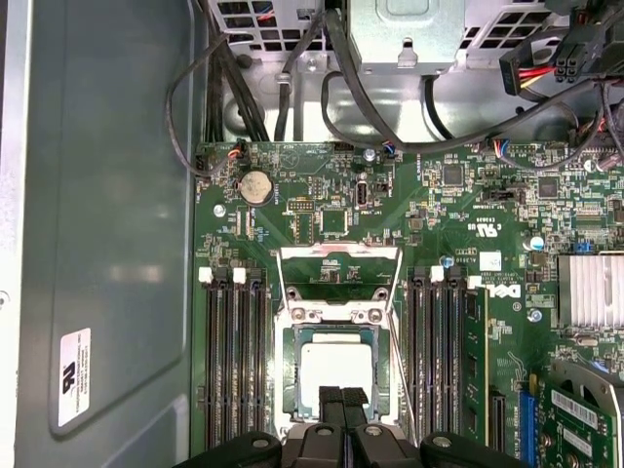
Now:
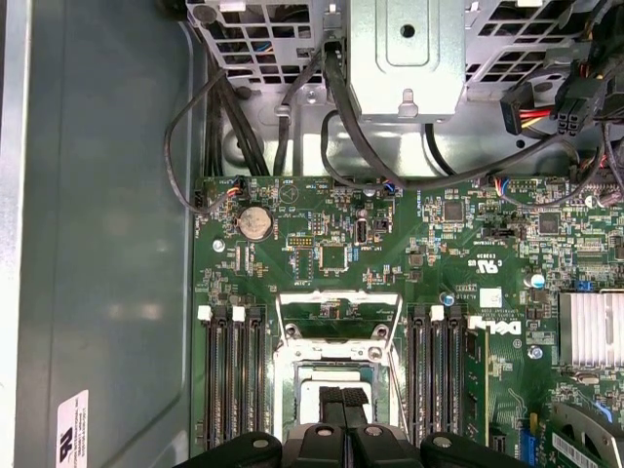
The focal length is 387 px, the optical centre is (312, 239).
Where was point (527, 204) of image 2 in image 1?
[527, 167]
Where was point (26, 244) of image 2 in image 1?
[30, 168]
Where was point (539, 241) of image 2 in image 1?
[538, 205]
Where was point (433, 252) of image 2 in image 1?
[433, 215]
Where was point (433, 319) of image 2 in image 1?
[433, 280]
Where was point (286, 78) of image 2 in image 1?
[286, 44]
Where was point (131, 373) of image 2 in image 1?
[132, 324]
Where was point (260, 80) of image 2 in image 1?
[261, 47]
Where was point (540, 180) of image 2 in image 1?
[539, 145]
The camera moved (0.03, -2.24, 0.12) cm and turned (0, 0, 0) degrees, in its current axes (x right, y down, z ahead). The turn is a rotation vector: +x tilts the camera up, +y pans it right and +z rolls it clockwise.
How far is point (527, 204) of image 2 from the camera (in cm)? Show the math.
Match in image 1: (527, 167)
Lens distortion: small
Corrected for the turn = (527, 167) rotated by (0, 0, 0) degrees = (527, 167)
Disparity in y = 167 - 204 = -37 px
Pixels from centre = 167 - 239 = -72 px
Depth = (focal length · move down - pixels from centre · move ahead) / disparity = (387 · (-2.24) - (-72) · 0.12) / (-37) = (-866.88 - (-8.64)) / (-37) = -858.24 / (-37) = 23.2 cm
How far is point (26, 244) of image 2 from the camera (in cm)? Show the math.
Match in image 1: (30, 168)
Lens distortion: small
Corrected for the turn = (30, 168) rotated by (0, 0, 0) degrees = (30, 168)
Disparity in y = 168 - 244 = -76 px
Pixels from centre = 168 - 239 = -71 px
Depth = (focal length · move down - pixels from centre · move ahead) / disparity = (387 · (-2.24) - (-71) · 0.12) / (-76) = (-866.88 - (-8.52)) / (-76) = -858.36 / (-76) = 11.3 cm
